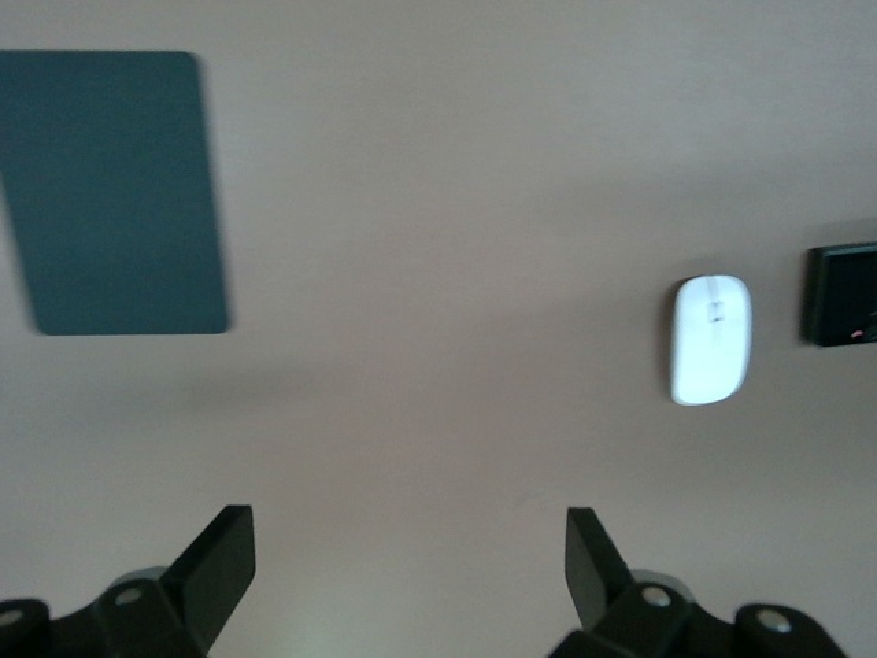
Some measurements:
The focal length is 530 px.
How far forward, along the gripper's axis, is the mouse located at column 711, row 340 from the tips of the jaws in centimeters? 26.6
Gripper needs to face the mouse located at column 711, row 340. What's the shift across and up/down in centimeters? right 22.6; up 3.5
